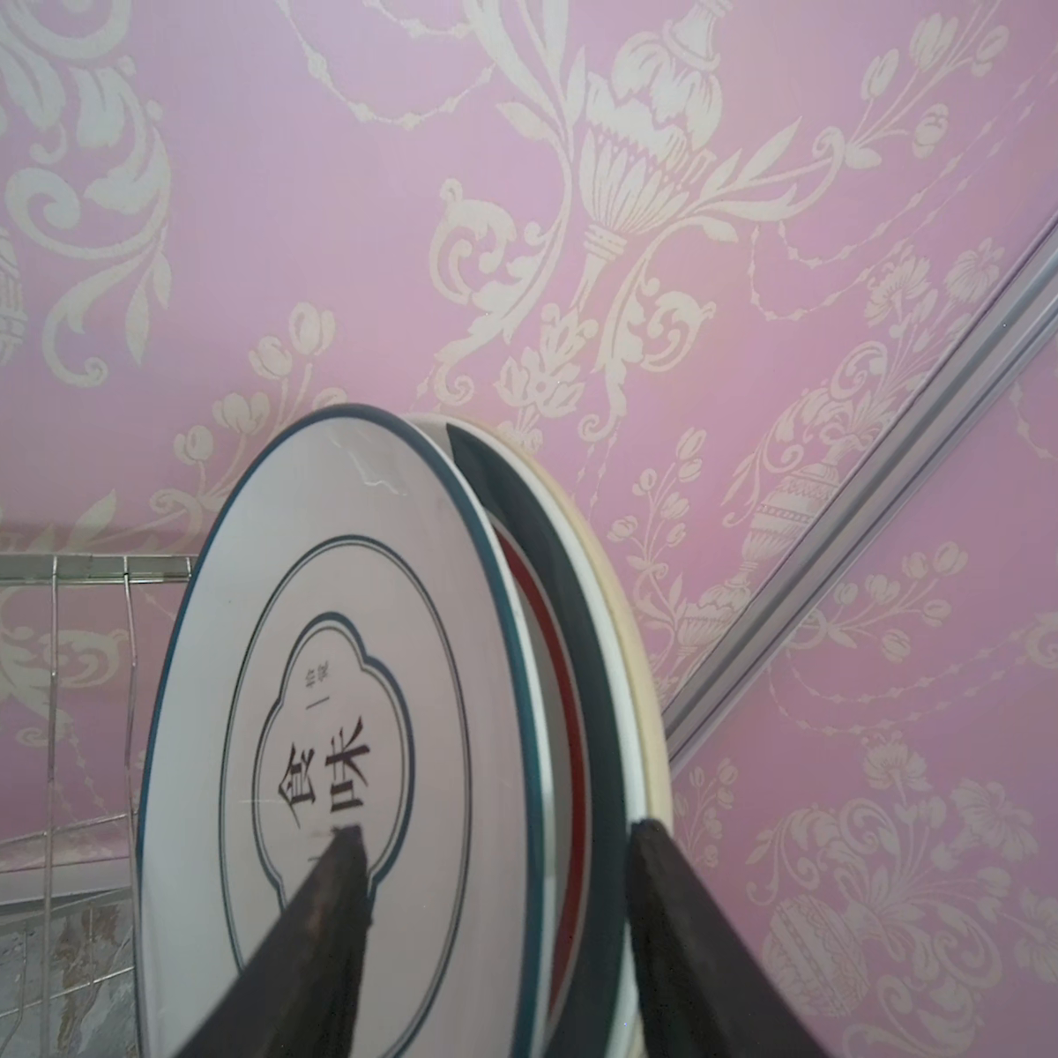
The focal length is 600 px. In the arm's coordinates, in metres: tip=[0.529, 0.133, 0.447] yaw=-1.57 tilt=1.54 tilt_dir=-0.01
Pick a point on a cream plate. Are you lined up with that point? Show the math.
Cream plate: at (641, 680)
Spot straight below the gripper: (386, 1033)
Offset right in the image ≈ 0.026 m
Offset up in the image ≈ 0.031 m
Image right, in the arm's axes = (cos(yaw), sin(yaw)) = (cos(-1.57), sin(-1.57)) = (0.001, -1.000)
Image up, in the arm's axes = (-sin(yaw), cos(yaw)) = (1.000, 0.001)
Move = offset right * image right + offset up * image up = 0.026 * (0.001, -1.000) + 0.031 * (1.000, 0.001) = (0.031, -0.026) m
New position = tip + move = (0.529, 0.133) + (0.031, -0.026) = (0.560, 0.107) m
Distance to move = sqrt(0.031^2 + (-0.026)^2) = 0.040 m
Lined up (within 0.02 m)? 0.040 >= 0.02, so no
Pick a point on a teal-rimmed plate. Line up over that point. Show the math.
Teal-rimmed plate: at (324, 642)
Spot straight below the gripper: (386, 1033)
Offset right in the image ≈ -0.036 m
Offset up in the image ≈ 0.080 m
Image right, in the arm's axes = (cos(yaw), sin(yaw)) = (cos(-1.57), sin(-1.57)) = (0.001, -1.000)
Image up, in the arm's axes = (-sin(yaw), cos(yaw)) = (1.000, 0.001)
Move = offset right * image right + offset up * image up = -0.036 * (0.001, -1.000) + 0.080 * (1.000, 0.001) = (0.080, 0.036) m
New position = tip + move = (0.529, 0.133) + (0.080, 0.036) = (0.609, 0.169) m
Distance to move = sqrt(0.080^2 + 0.036^2) = 0.088 m
Lined up before the move (within 0.02 m)? 0.088 >= 0.02, so no
